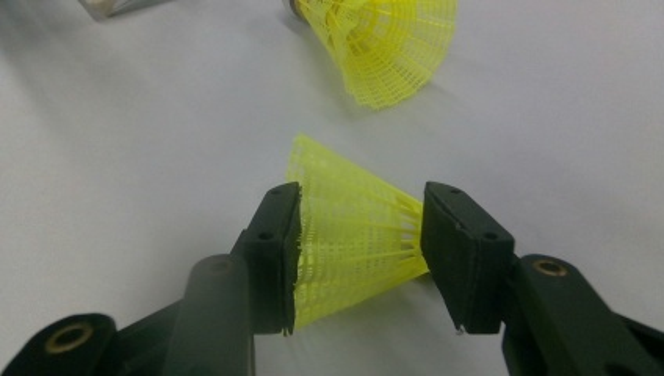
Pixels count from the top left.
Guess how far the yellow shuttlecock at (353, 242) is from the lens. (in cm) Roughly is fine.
9 cm

